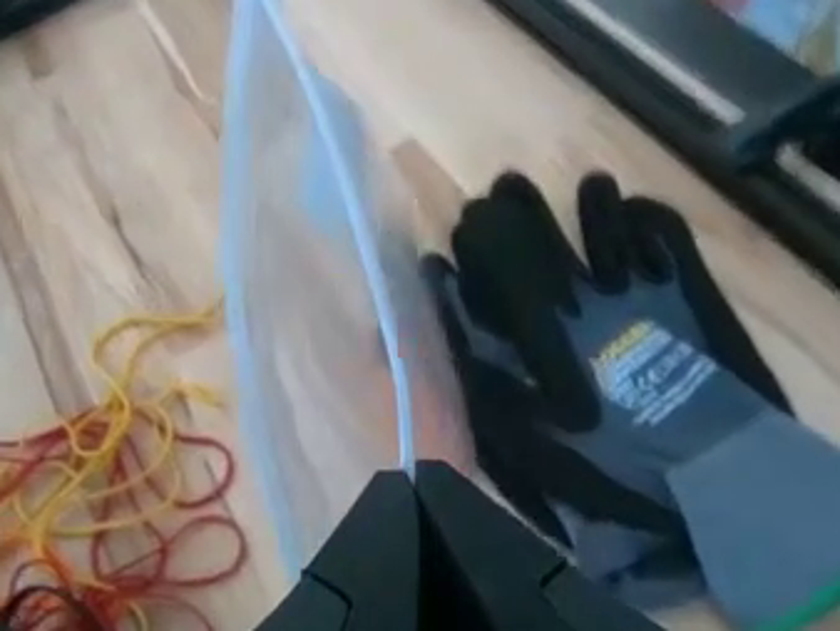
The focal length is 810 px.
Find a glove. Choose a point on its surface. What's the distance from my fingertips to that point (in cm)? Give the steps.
Where the fingertips would meet: at (411, 505), depth ≈ 10.9 cm
Glove: at (617, 378), depth ≈ 33.6 cm
Forward = object depth − fingertip depth = 33.6 − 10.9 = 22.7 cm
Right of the fingertips ≈ 10.8 cm
Down from the fingertips ≈ -1.4 cm
Straight-line distance = √(forward² + right² + down²) = √(22.7² + 10.8² + (-1.4)²) = 25.2 cm
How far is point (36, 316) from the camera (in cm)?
43.8
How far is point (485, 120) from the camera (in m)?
0.446
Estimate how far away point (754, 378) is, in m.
0.320
